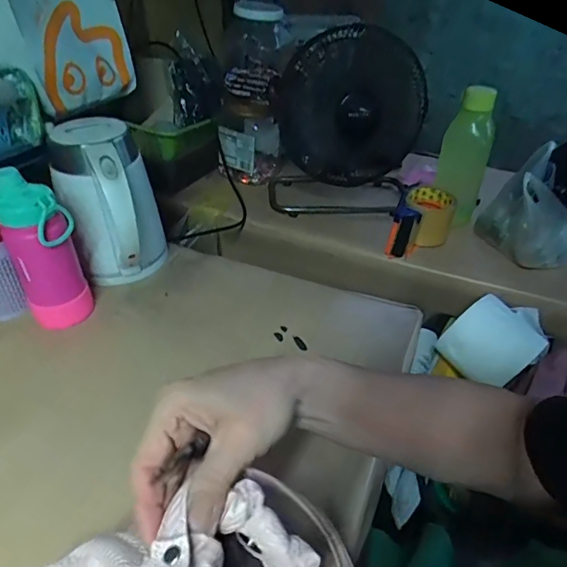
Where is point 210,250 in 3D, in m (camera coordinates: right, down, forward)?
(-0.150, -0.069, 0.950)

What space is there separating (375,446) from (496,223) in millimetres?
662

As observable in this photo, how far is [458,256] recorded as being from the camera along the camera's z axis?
82.3cm

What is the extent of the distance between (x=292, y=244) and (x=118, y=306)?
348mm

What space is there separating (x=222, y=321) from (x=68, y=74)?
0.46m

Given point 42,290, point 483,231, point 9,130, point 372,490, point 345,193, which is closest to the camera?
point 372,490

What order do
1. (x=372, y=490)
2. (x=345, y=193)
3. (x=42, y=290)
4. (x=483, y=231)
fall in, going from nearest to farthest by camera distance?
1. (x=372, y=490)
2. (x=42, y=290)
3. (x=483, y=231)
4. (x=345, y=193)

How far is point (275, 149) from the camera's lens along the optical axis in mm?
1026

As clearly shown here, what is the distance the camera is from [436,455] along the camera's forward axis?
0.34m

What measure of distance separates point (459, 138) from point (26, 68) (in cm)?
70.6

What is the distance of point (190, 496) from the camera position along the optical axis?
0.24 metres

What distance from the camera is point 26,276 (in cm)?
57.7

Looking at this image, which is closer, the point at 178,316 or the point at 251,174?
the point at 178,316

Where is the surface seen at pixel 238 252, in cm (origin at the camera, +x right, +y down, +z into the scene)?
(-9.2, -6.4, 94.0)

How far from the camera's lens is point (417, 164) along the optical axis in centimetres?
110.5

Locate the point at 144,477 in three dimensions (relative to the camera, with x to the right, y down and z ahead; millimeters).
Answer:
(-74, 104, 248)

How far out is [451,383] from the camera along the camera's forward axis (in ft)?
1.22

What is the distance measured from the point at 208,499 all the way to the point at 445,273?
0.65m

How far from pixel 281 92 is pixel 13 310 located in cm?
60.2

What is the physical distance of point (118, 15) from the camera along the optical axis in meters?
0.76

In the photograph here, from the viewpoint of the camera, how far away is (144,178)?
0.68m

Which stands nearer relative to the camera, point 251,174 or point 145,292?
point 145,292

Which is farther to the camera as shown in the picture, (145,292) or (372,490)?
(145,292)
